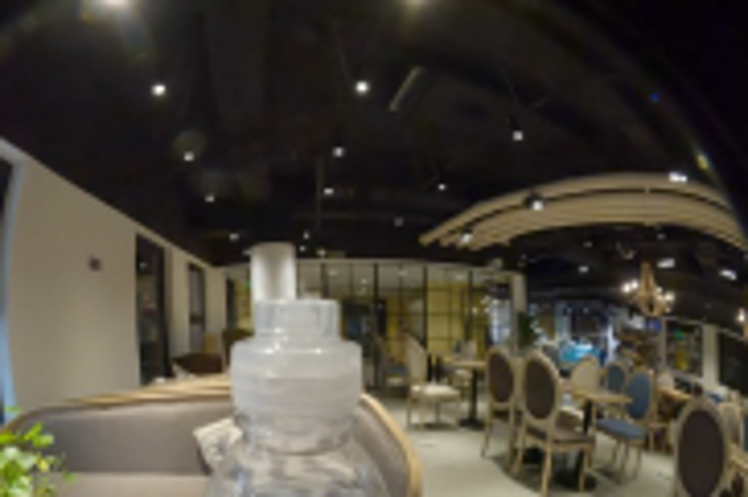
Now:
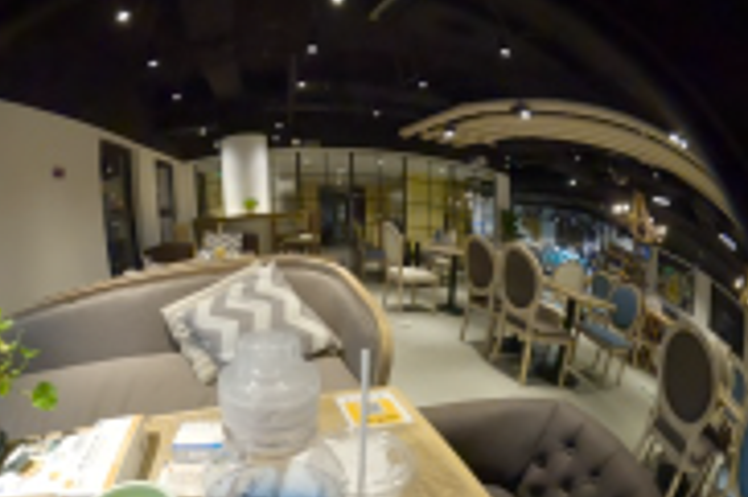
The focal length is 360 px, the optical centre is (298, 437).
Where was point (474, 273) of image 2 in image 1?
[495, 387]
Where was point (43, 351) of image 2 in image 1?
[74, 453]
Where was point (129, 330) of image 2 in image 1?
[161, 447]
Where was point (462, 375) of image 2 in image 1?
[485, 493]
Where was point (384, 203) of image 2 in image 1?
[405, 317]
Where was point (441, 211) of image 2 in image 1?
[461, 320]
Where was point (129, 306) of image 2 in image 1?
[162, 422]
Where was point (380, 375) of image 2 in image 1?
out of view
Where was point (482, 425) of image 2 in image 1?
out of view
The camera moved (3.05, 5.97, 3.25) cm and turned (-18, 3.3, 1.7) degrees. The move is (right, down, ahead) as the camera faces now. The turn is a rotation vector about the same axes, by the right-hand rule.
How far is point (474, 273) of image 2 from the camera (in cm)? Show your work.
Match in image 1: (495, 387)
Lens distortion: too large to triangulate
Depth by eye ≈ 245.0 cm
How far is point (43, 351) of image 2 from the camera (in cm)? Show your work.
Match in image 1: (74, 453)
Lens distortion: too large to triangulate
Depth by eye ≈ 127.9 cm
